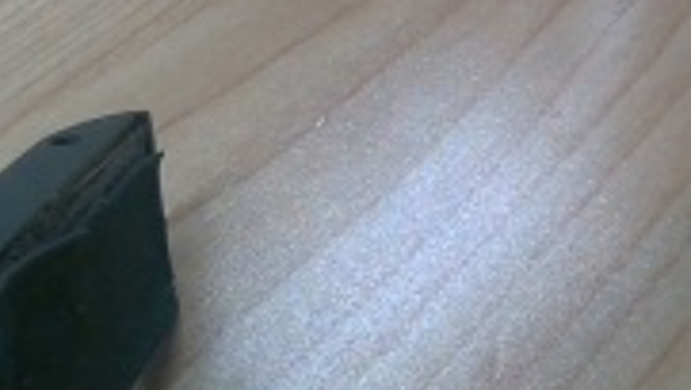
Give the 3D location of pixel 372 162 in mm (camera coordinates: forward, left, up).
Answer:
(113, -4, 4)

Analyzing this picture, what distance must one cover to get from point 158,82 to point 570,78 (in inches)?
2.30

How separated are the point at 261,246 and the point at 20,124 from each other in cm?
3.8

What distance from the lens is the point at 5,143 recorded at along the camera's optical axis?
0.386 ft

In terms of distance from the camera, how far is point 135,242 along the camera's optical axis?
0.088m

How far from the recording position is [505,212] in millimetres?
109

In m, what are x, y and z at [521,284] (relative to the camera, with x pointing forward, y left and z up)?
(0.105, -0.023, -0.012)

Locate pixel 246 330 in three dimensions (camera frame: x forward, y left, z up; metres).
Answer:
(0.106, 0.012, -0.017)

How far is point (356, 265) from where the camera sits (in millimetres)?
108

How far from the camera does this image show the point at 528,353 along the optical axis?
0.102 meters

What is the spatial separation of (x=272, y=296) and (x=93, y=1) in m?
0.053

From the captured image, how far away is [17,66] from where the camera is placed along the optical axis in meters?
0.122

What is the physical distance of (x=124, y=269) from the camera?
86 millimetres

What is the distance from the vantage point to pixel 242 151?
0.115 m

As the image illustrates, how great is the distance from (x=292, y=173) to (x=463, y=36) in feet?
0.106

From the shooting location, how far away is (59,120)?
11.8 cm

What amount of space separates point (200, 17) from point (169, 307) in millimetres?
44
